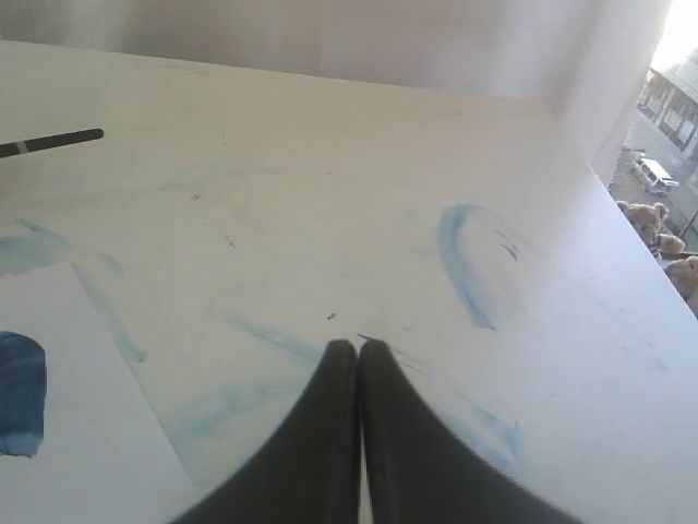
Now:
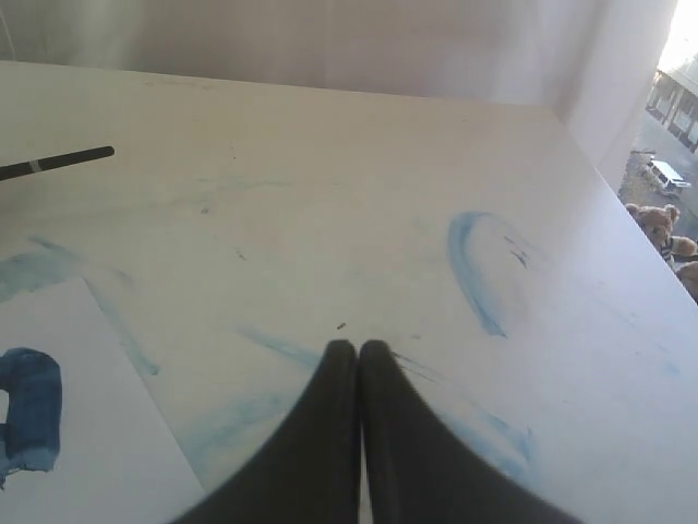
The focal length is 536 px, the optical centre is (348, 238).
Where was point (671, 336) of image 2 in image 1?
[659, 333]
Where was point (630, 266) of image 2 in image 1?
[620, 263]
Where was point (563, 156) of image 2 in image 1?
[556, 151]
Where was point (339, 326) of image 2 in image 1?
[329, 317]
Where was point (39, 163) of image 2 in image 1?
[26, 144]
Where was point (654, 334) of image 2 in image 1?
[643, 331]
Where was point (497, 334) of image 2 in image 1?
[487, 327]
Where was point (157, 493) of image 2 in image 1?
[142, 481]
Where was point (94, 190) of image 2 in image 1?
[82, 173]
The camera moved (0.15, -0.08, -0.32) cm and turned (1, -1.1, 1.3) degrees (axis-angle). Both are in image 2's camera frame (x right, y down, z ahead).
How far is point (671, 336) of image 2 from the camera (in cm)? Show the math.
Same point in image 1: (659, 333)
Lens distortion: small
Without the rotation = (659, 333) rotated by (-1, 1.1, -1.3) degrees = (676, 337)
Disparity in x = 676 − 671 = 5 px, too small to triangulate
Depth by eye ≈ 38.2 cm
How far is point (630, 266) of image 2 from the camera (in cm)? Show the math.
Same point in image 1: (620, 263)
Lens distortion: small
Without the rotation = (620, 263) rotated by (-1, 1.1, -1.3) degrees = (634, 266)
Disparity in x = 634 − 630 = 4 px, too small to triangulate
Depth by eye ≈ 44.6 cm
